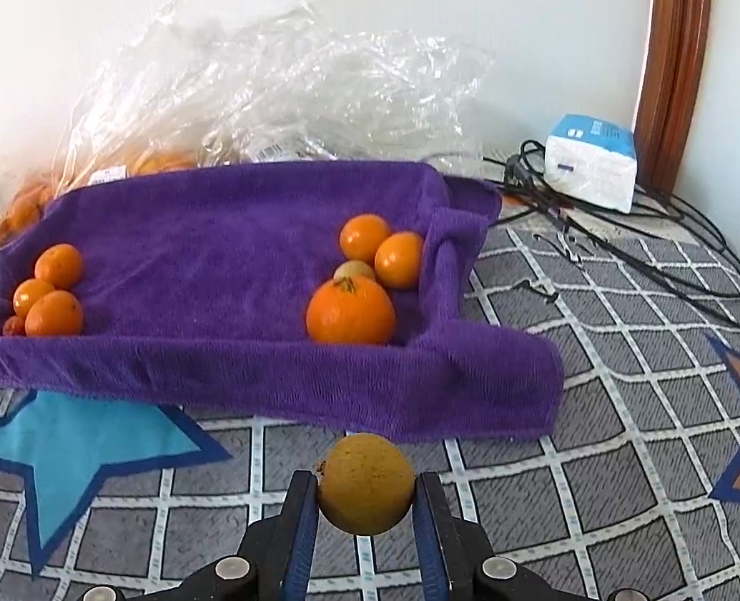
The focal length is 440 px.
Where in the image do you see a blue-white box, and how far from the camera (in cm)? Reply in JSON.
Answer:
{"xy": [592, 161], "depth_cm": 35.0}

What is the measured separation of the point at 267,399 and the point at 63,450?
0.115 meters

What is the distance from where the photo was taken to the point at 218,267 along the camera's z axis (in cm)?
27.8

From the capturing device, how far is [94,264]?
293 mm

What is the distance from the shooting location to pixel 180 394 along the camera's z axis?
0.628ft

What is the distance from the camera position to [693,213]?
0.420 metres

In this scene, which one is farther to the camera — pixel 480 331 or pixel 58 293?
pixel 58 293

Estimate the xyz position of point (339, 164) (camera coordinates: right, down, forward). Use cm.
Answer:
(-2.3, -10.6, 33.2)

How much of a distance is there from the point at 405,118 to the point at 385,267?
0.226 metres

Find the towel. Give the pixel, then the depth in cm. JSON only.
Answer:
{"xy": [227, 244], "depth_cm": 30.1}

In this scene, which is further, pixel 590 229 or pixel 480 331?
pixel 590 229

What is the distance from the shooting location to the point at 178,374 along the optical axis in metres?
0.185

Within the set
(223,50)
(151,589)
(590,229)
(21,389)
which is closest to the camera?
(151,589)

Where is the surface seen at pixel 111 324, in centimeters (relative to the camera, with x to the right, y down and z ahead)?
(-15.9, 0.9, 23.9)

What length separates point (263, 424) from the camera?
0.622 ft

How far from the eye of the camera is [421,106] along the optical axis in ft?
1.300

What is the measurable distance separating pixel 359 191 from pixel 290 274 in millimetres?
100

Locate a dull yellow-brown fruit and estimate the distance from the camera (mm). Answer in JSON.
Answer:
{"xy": [367, 482], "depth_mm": 103}

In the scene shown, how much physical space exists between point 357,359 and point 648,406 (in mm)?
149

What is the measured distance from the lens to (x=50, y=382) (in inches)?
7.77
